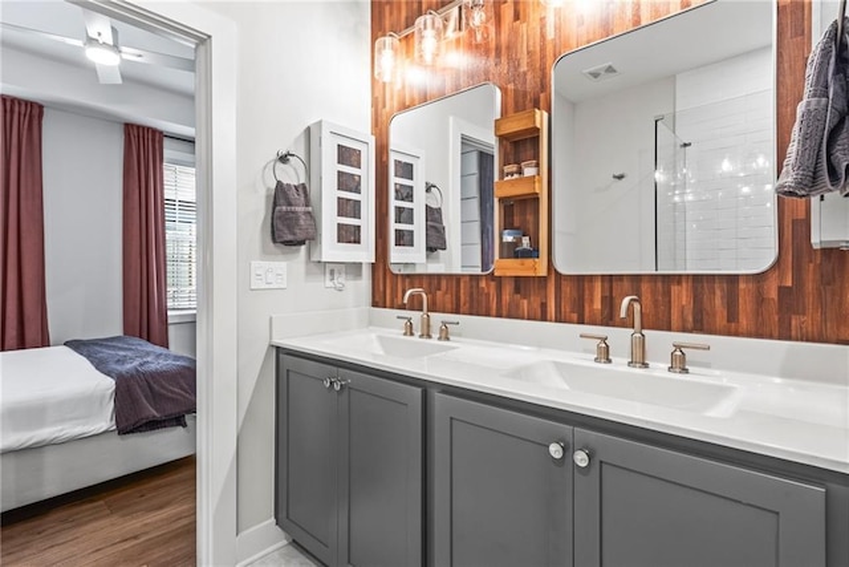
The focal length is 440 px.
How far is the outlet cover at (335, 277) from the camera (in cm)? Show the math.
Edge pixels: (336, 264), (336, 290)
Physical span ≈ 13.1 cm
Span in the image = 290 - 264 = 26 px
Distance = focal length × physical span / span in the image = 440 × 13.1 / 26 = 221.7 cm
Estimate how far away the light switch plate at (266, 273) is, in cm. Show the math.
Edge pixels: (249, 275), (287, 275)
Physical span ≈ 16.1 cm
Span in the image = 287 - 249 = 38 px
Distance = focal length × physical span / span in the image = 440 × 16.1 / 38 = 186.4 cm
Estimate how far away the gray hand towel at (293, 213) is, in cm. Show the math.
Edge pixels: (293, 183), (293, 246)
Physical span ≈ 26.9 cm
Span in the image = 246 - 183 = 63 px
Distance = focal length × physical span / span in the image = 440 × 26.9 / 63 = 187.9 cm
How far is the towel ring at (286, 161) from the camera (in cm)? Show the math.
Edge pixels: (273, 166), (307, 166)
Physical span ≈ 15.2 cm
Span in the image = 307 - 273 = 34 px
Distance = focal length × physical span / span in the image = 440 × 15.2 / 34 = 196.7 cm
